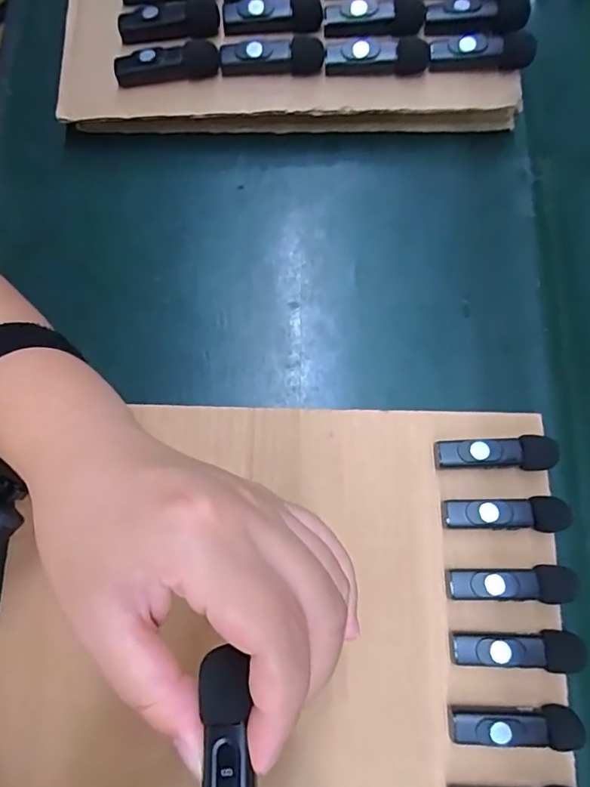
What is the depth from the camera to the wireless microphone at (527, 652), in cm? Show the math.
Edge pixels: (451, 653), (587, 653)
Real size across the line of sight: about 6.9 cm
Apparent size = 587 - 451 = 136 px
Focal length: about 510 px
Depth = focal length * real size / apparent size = 510 * 6.9 / 136 = 25.9 cm
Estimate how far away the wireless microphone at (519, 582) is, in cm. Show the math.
Edge pixels: (447, 585), (578, 585)
Real size across the line of sight: about 6.8 cm
Apparent size = 578 - 447 = 131 px
Depth = focal length * real size / apparent size = 510 * 6.8 / 131 = 26.5 cm
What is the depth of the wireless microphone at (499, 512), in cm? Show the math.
Edge pixels: (442, 515), (572, 515)
Real size across the line of sight: about 7.0 cm
Apparent size = 572 - 442 = 130 px
Depth = focal length * real size / apparent size = 510 * 7.0 / 130 = 27.5 cm
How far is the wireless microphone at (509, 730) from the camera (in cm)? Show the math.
Edge pixels: (449, 728), (584, 728)
Real size across the line of sight: about 6.7 cm
Apparent size = 584 - 449 = 135 px
Depth = focal length * real size / apparent size = 510 * 6.7 / 135 = 25.3 cm
